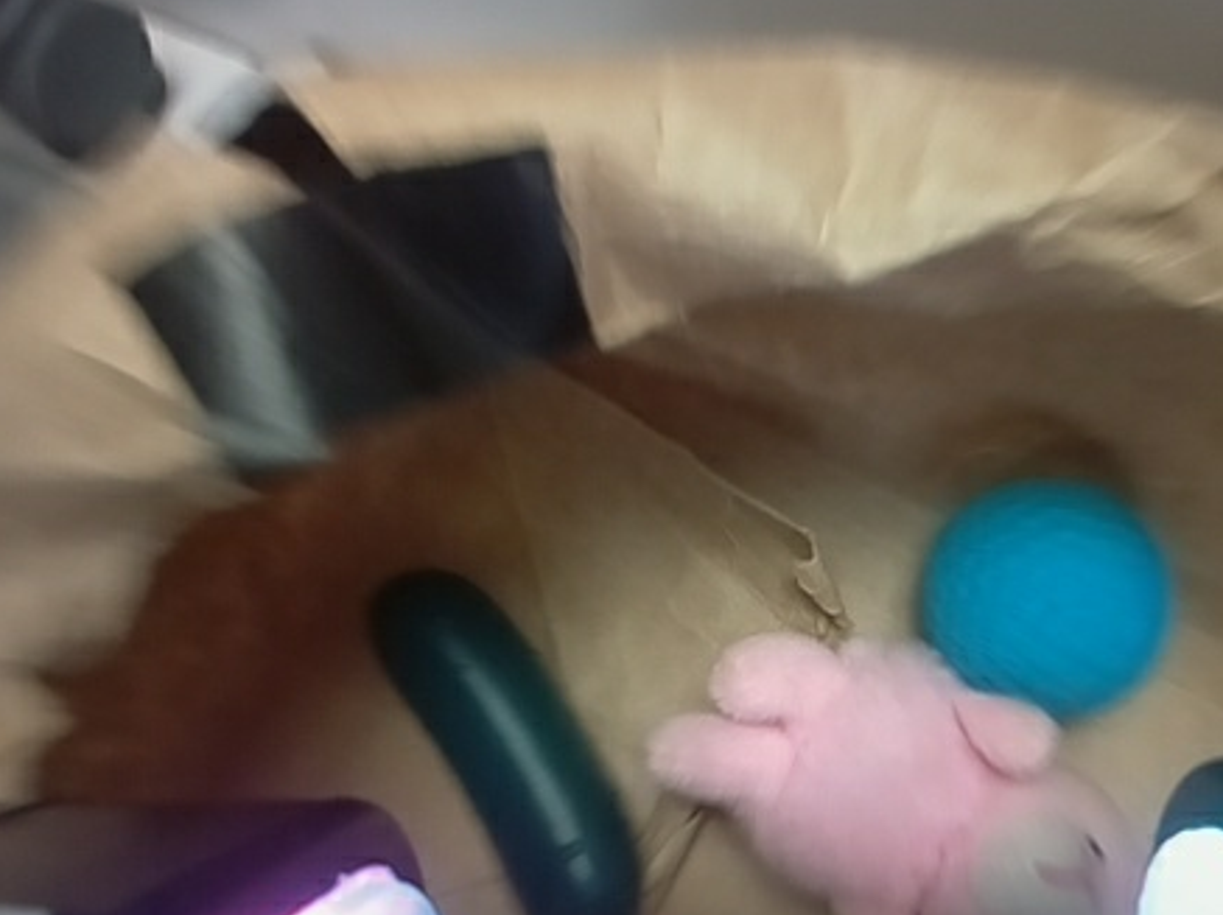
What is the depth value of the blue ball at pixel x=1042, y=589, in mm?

142 mm.

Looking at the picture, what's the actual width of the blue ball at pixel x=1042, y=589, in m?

0.039 m.

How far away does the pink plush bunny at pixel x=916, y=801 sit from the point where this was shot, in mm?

138 mm.

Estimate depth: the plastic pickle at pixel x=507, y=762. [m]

0.151 m.

